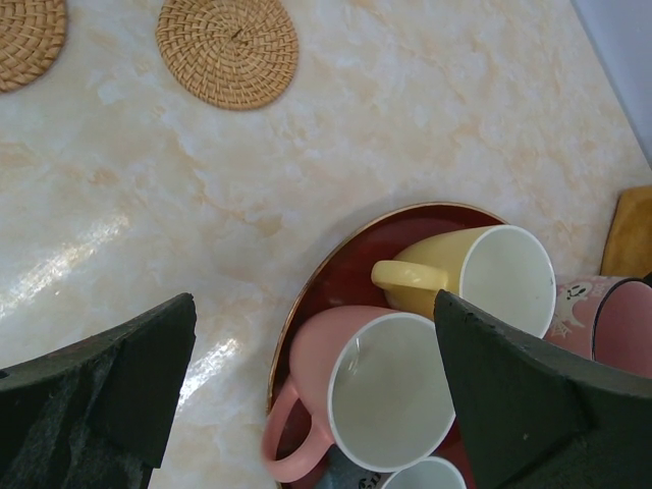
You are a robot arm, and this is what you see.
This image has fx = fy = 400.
If you cut out the pink cup located at (594, 323) and the pale yellow cup located at (496, 267) and pasted them in a row reversing their left-to-right order, which would be leftmost, the pale yellow cup located at (496, 267) or the pink cup located at (594, 323)?
=> the pink cup
Which side of the pink cup located at (594, 323) would I tap, left or right as seen in the image, to move it farther from the pale yellow cup located at (496, 267)?
=> left
